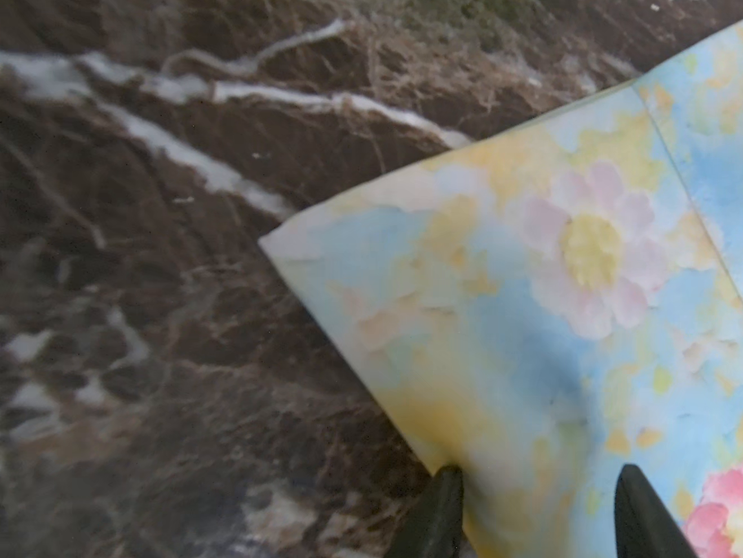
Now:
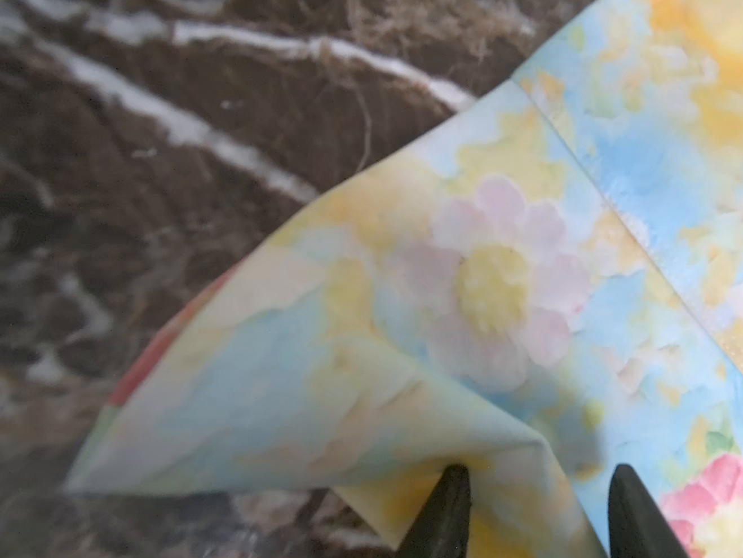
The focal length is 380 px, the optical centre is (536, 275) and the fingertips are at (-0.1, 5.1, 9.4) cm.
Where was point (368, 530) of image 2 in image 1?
[370, 550]
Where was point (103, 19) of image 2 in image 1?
[155, 81]
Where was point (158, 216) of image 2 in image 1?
[193, 256]
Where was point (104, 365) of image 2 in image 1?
[140, 390]
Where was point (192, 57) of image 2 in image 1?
[229, 113]
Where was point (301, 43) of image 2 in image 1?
[325, 99]
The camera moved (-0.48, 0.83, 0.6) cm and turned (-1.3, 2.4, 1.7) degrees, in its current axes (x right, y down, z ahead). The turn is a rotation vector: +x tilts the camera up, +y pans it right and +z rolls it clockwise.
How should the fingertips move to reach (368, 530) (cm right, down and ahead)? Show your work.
Same point in image 1: (370, 550)
Lens distortion: small, but non-square pixels can throw off triangulation
Depth by eye ≈ 9.3 cm
Right of the camera ≈ -4.1 cm
Down from the camera ≈ 5.8 cm
From the fingertips = (right, down, depth) - fingertips = (-4.1, 5.8, 9.3) - (-0.1, 5.1, 9.4) = (-4.0, 0.7, -0.1) cm
Is that point where the fingertips would close? maybe
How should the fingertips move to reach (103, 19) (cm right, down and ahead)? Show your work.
Same point in image 1: (155, 81)
Lens distortion: small
Without the rotation = (155, 81) rotated by (1.3, -2.4, -1.7) degrees = (111, 73)
Disparity in y = 73 - 19 = 54 px
Pixels from centre = 73 - 275 = -202 px
Depth = (focal length · move down - pixels from centre · move ahead) / disparity = (380 · 0.83 - (-202) · 0.6) / 54 = (315.4 - (-121.2)) / 54 = 436.6 / 54 = 8.1 cm
Right of the camera ≈ -9.2 cm
Down from the camera ≈ -5.1 cm
From the fingertips = (right, down, depth) - fingertips = (-9.2, -5.1, 8.1) - (-0.1, 5.1, 9.4) = (-9.1, -10.2, -1.3) cm
Is that point where the fingertips would close? no
